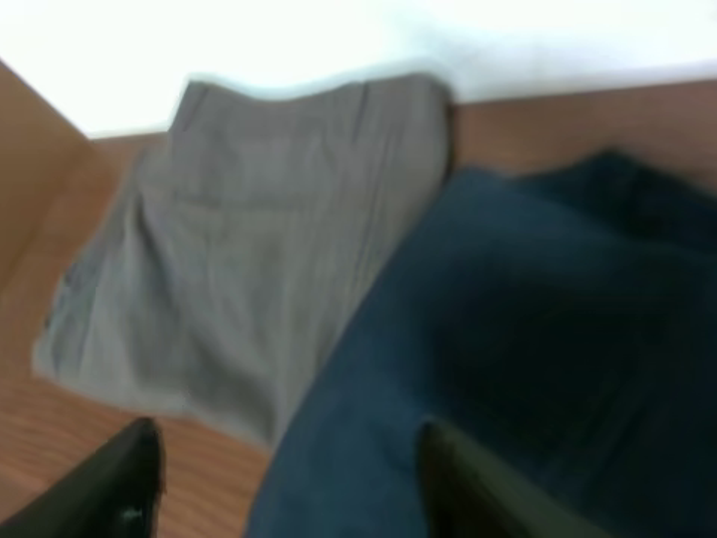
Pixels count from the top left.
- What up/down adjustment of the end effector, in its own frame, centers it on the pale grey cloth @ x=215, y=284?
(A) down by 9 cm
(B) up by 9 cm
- A
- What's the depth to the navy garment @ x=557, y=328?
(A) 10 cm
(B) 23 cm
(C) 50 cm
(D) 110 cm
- B
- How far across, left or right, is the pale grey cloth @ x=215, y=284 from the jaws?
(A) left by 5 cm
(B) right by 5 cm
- A
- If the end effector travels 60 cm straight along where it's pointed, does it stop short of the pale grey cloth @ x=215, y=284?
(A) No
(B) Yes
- A
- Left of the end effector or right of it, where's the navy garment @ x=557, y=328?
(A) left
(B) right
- B
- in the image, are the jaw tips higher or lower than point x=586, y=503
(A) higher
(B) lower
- A
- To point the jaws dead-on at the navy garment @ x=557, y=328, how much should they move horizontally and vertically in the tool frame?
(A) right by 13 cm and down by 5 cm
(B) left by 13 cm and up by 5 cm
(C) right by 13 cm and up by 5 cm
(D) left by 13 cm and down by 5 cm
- A
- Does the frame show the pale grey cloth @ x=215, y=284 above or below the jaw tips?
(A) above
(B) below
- A
